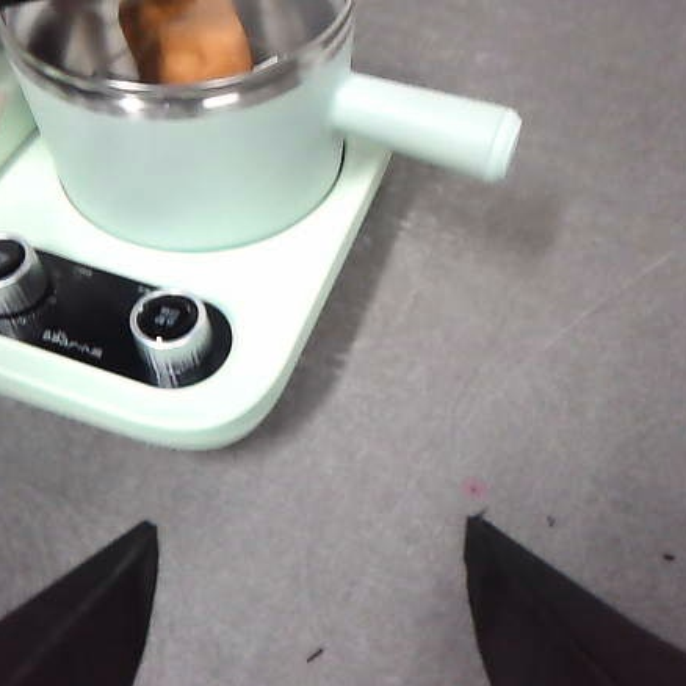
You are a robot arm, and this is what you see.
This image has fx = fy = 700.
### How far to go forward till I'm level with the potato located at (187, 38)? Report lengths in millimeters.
237 millimeters

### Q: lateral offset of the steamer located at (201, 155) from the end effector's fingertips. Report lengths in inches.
Left: 1.8 inches

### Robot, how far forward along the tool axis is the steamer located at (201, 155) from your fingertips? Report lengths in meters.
0.207 meters

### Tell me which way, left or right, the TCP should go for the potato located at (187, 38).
Left

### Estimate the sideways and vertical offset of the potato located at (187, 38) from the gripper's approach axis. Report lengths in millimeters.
Left: 53 millimeters / up: 96 millimeters

